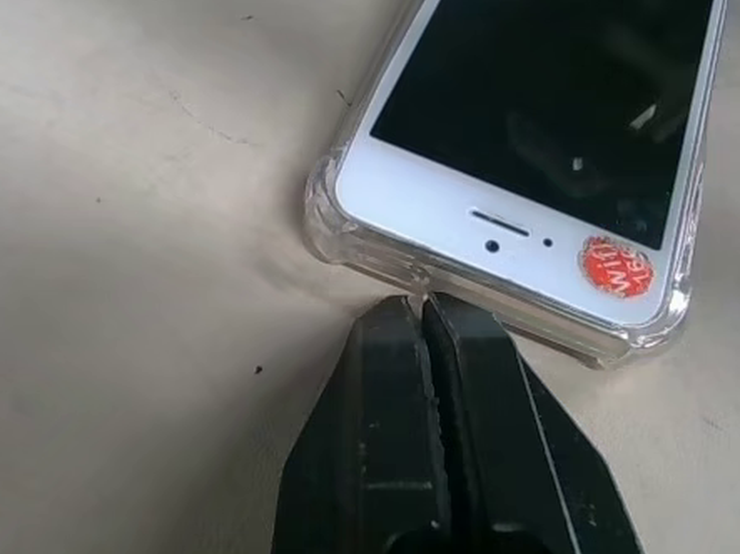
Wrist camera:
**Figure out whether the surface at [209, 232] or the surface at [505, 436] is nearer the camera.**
The surface at [505, 436].

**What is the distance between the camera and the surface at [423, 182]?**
0.103 m.

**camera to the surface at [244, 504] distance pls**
0.086 m.

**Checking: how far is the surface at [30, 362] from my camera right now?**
0.091 m.

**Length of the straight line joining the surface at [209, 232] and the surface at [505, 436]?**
0.060 m.

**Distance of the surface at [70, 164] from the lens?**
0.106 m.

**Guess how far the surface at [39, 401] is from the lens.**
0.089 m.

